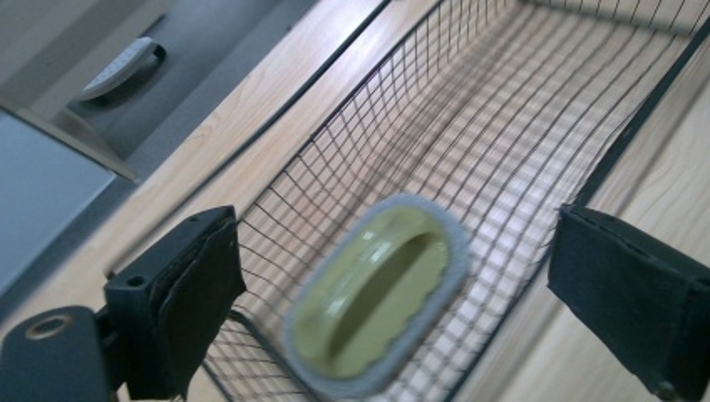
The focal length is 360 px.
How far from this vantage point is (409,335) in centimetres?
21.4

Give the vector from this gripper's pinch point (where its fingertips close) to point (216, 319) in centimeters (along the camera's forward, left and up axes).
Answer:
(-3.3, 4.0, -1.9)

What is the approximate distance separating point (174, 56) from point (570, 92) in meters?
1.722

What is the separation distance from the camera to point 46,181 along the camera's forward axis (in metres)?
1.108

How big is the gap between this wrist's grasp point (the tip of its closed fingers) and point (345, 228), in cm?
16.6

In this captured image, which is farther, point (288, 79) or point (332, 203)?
point (288, 79)

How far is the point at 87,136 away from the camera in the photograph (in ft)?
4.376

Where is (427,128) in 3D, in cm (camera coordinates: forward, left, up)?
(29.6, -5.9, 6.0)

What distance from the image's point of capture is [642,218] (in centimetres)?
21.9

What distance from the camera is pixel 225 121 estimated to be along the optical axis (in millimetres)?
383

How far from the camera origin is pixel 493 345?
213 mm

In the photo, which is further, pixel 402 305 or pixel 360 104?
pixel 360 104

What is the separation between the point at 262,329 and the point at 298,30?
0.324 meters

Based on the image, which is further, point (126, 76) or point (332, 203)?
point (126, 76)

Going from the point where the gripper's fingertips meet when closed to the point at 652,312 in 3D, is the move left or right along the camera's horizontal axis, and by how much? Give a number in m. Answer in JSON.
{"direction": "right", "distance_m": 0.044}

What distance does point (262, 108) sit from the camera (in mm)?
374

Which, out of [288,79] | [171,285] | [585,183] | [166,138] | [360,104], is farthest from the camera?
[166,138]

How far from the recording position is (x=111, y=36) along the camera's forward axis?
1.075 meters

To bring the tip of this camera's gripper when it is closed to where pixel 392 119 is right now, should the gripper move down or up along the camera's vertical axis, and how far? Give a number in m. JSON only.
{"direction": "up", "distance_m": 0.077}

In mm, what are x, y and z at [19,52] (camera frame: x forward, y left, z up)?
(955, 888, 392)

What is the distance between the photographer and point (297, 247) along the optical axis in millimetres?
285

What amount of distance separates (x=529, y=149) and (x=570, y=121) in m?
0.036

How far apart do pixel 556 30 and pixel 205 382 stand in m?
0.387

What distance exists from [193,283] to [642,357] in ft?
0.287

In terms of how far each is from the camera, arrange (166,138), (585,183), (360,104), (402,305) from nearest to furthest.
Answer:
(402,305) → (585,183) → (360,104) → (166,138)

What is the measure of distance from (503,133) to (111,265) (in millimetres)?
369

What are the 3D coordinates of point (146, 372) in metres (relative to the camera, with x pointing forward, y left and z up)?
(0.061, 0.036, -0.029)
